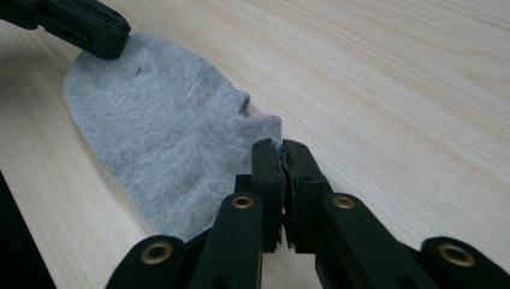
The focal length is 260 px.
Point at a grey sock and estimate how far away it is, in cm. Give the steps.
Position in the image: (158, 107)
Edges: (117, 175), (207, 63)
Size in pixels = √((207 − 117)² + (175 − 63)²) = 144 px
Actual size ≈ 8.3 cm
Distance from the camera = focal length × actual size ÷ size in pixels = 260 × 8.3 ÷ 144 = 15.0 cm
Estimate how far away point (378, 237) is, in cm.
5.6
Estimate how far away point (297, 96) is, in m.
0.164
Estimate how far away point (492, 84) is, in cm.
15.4
